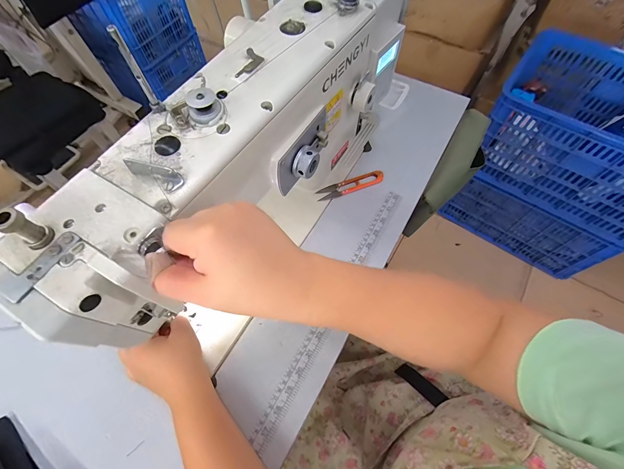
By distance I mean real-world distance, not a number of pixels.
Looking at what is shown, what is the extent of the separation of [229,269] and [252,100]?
0.171 meters

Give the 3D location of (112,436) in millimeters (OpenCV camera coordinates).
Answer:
(-237, 239, 352)

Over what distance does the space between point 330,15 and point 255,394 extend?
454mm

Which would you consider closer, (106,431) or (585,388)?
(585,388)

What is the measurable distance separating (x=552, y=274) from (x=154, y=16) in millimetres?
2055

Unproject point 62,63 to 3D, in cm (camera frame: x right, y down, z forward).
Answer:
(-126.2, -86.6, 150.1)

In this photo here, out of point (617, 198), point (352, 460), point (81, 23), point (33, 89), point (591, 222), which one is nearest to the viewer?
point (352, 460)

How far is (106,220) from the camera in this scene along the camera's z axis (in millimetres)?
221

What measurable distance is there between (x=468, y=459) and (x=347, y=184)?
38.4 centimetres

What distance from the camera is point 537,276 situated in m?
1.243

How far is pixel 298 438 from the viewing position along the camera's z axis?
20.97 inches

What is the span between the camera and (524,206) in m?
1.071

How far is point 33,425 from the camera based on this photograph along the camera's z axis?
35.9cm

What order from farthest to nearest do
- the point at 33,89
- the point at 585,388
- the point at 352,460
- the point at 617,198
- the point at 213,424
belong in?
the point at 33,89, the point at 617,198, the point at 352,460, the point at 213,424, the point at 585,388

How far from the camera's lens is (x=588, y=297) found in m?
1.230

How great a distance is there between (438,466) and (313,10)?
46.8 cm

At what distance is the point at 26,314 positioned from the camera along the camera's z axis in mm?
192

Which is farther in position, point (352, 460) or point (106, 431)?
point (352, 460)

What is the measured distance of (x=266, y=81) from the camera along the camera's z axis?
29.0 centimetres

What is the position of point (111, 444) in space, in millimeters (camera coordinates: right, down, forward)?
(-235, 246, 348)

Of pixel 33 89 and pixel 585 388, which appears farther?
pixel 33 89

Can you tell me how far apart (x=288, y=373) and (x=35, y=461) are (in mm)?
303

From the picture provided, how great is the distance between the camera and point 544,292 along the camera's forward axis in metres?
1.246
